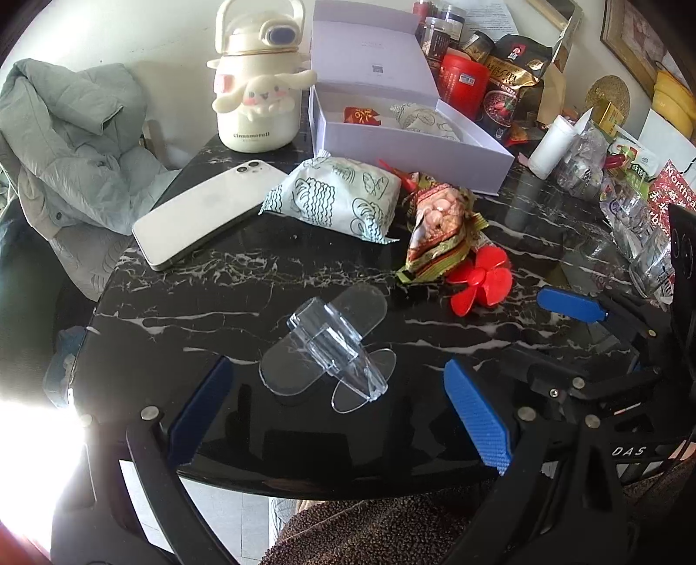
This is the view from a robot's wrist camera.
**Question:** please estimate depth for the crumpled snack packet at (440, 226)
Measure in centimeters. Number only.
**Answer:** 15.7

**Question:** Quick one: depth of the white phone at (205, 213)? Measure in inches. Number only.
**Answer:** 7.5

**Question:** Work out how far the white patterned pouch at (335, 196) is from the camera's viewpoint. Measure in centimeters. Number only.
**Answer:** 17.1

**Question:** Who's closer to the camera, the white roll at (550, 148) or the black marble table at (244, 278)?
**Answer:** black marble table

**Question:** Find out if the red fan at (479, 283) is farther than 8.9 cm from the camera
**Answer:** yes

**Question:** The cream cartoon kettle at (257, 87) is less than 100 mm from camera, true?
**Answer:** no

